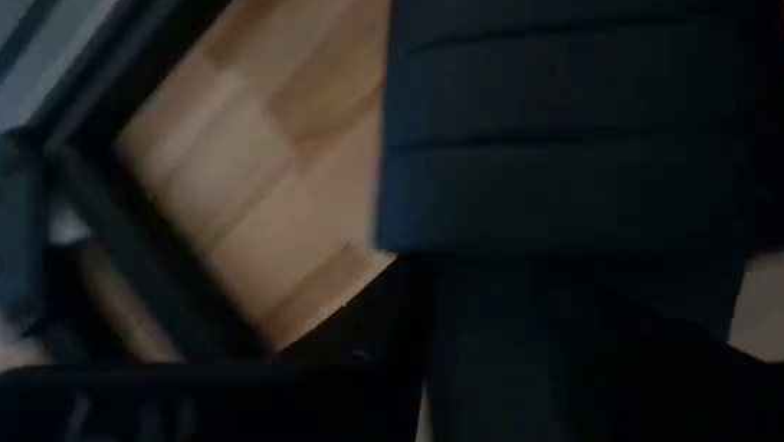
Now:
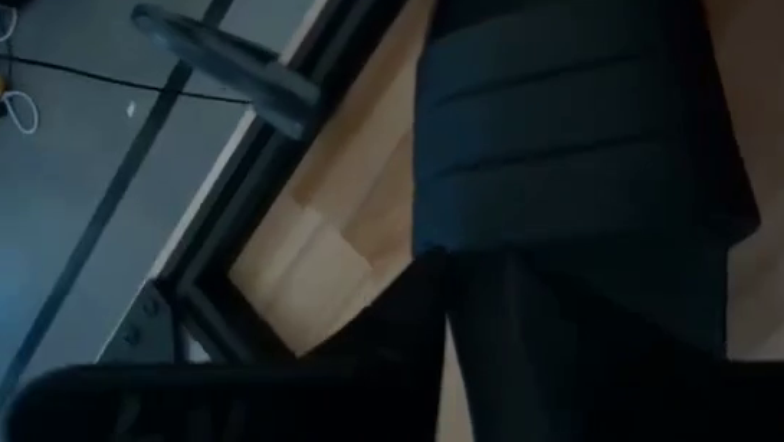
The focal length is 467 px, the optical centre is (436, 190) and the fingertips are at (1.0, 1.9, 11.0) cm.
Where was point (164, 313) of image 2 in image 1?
[21, 176]
